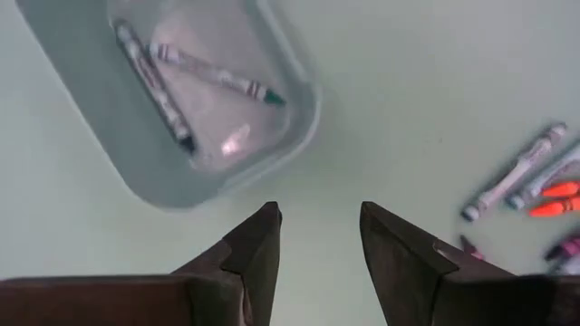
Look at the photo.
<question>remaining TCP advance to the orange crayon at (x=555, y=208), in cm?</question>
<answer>Looks like 6.8 centimetres.</answer>
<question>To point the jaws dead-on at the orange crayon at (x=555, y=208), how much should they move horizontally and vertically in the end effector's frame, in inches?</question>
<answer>You'd move 6.1 inches right and 1.3 inches down.</answer>
